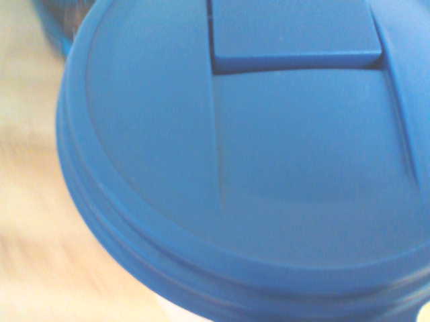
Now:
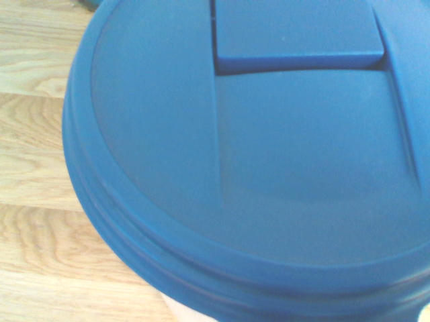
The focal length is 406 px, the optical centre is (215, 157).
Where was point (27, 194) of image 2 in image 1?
out of view
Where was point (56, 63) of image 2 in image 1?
[31, 111]
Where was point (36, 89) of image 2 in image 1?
[11, 134]
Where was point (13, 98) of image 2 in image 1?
out of view
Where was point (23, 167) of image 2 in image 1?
out of view
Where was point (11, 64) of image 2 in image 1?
out of view
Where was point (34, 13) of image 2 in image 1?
[17, 64]
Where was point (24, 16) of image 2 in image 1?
[7, 67]
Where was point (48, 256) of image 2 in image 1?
out of view
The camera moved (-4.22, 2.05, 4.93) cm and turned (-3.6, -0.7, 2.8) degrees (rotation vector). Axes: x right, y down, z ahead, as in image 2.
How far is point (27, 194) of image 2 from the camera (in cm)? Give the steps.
Same point in image 1: out of view, so can't triangulate
Depth by eye ≈ 31.5 cm
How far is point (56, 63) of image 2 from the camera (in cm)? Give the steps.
Same point in image 1: (31, 111)
Lens distortion: small
Corrected for the turn = (31, 111) rotated by (3.6, 0.7, -2.8) degrees = (33, 94)
Disparity in y = 94 - 63 = 31 px
Pixels from centre = 94 - 157 = -63 px
Depth = (focal length · move down - pixels from centre · move ahead) / disparity = (406 · 2.05 - (-63) · 4.93) / 31 = (832.3 - (-310.59)) / 31 = 1142.89 / 31 = 36.9 cm
